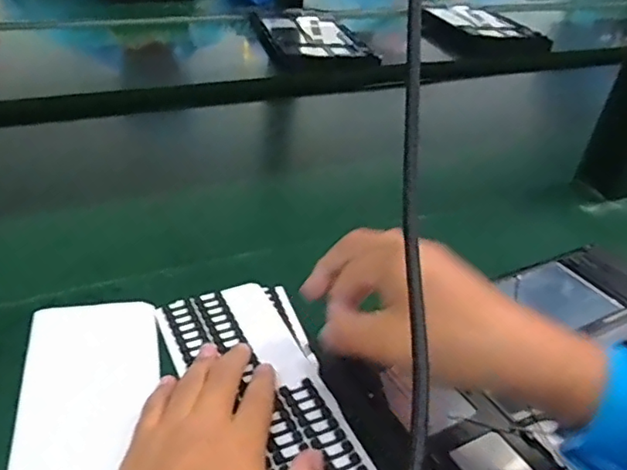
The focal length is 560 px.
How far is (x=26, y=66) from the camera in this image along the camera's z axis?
1.113 metres

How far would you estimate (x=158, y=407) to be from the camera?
27.9 centimetres

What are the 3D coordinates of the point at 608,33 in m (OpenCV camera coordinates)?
(0.663, -0.464, 1.336)

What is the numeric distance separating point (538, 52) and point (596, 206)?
0.503 m

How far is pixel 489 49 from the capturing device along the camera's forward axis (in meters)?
0.945

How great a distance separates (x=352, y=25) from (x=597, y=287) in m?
0.887

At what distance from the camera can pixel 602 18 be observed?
51.66 inches

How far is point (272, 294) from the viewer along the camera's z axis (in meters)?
0.382

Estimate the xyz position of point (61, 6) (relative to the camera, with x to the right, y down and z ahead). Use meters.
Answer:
(-0.528, -0.477, 1.091)

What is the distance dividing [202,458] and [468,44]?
860 mm

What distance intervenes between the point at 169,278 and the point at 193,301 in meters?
0.035

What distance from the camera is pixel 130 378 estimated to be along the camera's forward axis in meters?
0.442

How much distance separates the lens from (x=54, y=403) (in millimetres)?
405

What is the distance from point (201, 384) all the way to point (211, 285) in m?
0.098

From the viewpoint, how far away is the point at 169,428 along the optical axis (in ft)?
0.863

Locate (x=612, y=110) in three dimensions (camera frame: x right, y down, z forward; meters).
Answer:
(0.268, -0.115, 0.539)

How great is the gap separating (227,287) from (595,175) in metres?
0.401

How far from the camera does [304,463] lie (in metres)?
0.269
